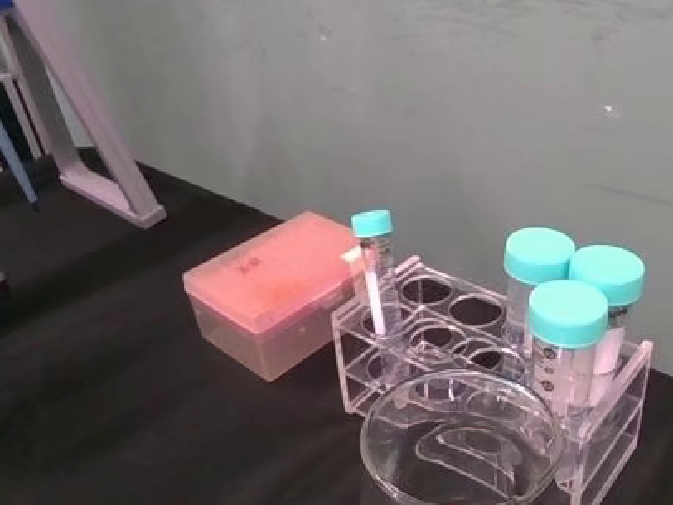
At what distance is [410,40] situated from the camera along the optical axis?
2.510ft

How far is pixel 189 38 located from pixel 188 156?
0.255 meters

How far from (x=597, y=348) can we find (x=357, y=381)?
0.555 ft

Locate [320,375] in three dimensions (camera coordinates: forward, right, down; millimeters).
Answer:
(431, -10, 80)

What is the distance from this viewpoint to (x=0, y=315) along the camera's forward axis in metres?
0.545

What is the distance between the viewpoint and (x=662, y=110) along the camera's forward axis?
0.586 m

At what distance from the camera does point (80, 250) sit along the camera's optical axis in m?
0.616

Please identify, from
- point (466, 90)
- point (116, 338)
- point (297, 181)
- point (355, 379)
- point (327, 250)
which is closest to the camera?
point (355, 379)

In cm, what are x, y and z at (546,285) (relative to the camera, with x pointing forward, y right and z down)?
(28.2, 9.3, 1.5)

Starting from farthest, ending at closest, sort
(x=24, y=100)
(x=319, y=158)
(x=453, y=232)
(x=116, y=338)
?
(x=24, y=100) > (x=319, y=158) > (x=453, y=232) > (x=116, y=338)

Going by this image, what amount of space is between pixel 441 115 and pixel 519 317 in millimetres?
506

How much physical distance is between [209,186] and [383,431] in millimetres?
1174

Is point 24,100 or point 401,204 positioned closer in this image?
point 401,204

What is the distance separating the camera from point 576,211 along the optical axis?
2.311ft

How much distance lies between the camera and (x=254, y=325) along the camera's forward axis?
408 millimetres

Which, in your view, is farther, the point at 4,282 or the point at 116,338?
the point at 116,338

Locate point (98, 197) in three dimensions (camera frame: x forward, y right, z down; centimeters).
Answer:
(68.3, -23.6, -5.5)

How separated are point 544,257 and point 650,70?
1.249 feet

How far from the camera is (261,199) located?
3.843ft

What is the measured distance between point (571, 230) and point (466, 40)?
24.4 centimetres

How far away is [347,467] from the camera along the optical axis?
0.367 meters

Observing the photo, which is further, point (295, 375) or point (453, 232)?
point (453, 232)

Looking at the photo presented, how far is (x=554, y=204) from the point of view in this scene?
0.720 metres
